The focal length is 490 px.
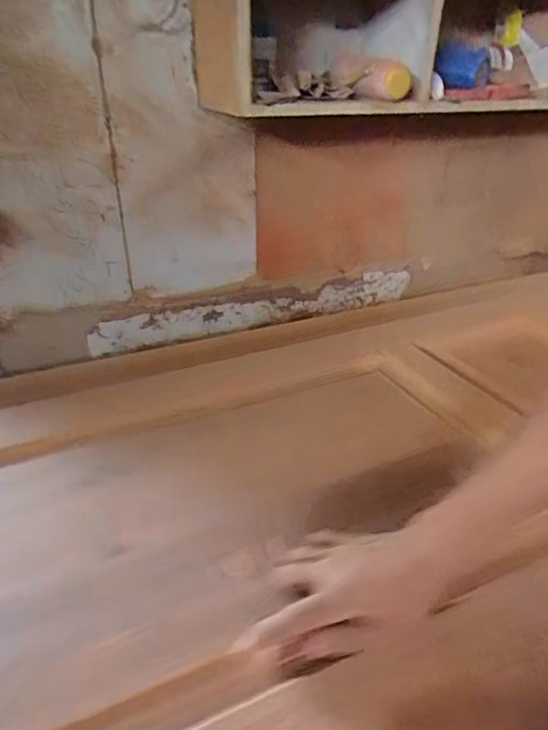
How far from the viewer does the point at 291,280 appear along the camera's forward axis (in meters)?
1.280

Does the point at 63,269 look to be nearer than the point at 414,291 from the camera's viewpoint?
Yes

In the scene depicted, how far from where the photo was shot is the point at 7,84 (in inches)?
33.74

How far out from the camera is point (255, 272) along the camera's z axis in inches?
48.86

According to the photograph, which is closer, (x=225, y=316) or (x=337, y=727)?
(x=337, y=727)

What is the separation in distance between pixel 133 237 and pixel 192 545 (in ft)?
2.861

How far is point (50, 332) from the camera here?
1092 mm

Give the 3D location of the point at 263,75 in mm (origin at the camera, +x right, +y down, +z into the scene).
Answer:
(-21, -580, 977)

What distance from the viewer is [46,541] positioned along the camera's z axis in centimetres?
51.7

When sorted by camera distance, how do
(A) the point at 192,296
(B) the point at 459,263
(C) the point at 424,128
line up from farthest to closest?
(B) the point at 459,263 > (A) the point at 192,296 > (C) the point at 424,128

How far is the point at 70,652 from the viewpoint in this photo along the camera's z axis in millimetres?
407

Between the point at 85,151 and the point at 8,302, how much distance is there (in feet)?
1.190

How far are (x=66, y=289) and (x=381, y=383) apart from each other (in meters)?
0.733

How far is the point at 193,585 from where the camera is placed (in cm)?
44.3

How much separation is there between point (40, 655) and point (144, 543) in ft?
0.409

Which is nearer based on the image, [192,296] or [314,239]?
[192,296]

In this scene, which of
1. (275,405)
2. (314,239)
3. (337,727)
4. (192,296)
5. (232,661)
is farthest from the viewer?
(314,239)

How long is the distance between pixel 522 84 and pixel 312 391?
90.6 centimetres

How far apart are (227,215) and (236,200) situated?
0.154ft

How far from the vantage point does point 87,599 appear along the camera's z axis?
0.452 m

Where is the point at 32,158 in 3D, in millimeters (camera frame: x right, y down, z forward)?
(-459, -393, 929)

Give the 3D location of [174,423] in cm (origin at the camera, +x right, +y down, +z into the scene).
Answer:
(-13.9, 8.1, 68.1)

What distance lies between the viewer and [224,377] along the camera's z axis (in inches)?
29.78
